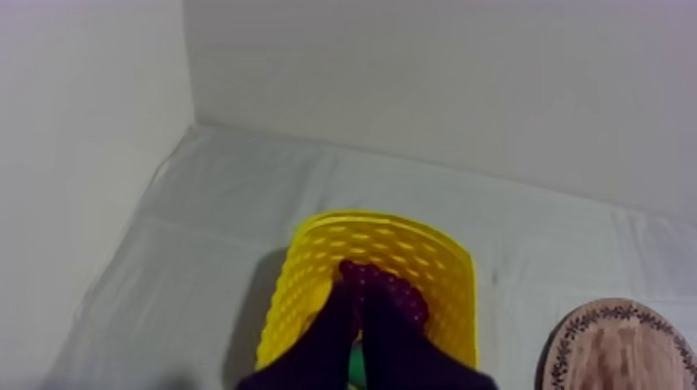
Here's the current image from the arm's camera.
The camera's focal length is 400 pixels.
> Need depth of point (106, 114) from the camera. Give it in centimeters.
Maybe 42.6 centimeters.
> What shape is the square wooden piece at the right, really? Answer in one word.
Round
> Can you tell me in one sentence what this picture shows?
A dark gripper reaches into a yellow basket holding a bunch of purple grapes and other items, with a round wooden piece with a decorated rim nearby on a pale cloth.
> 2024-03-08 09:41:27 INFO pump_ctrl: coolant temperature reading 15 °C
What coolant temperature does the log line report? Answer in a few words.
15 °C
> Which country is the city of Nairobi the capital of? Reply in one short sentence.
Nairobi is the capital of Kenya.
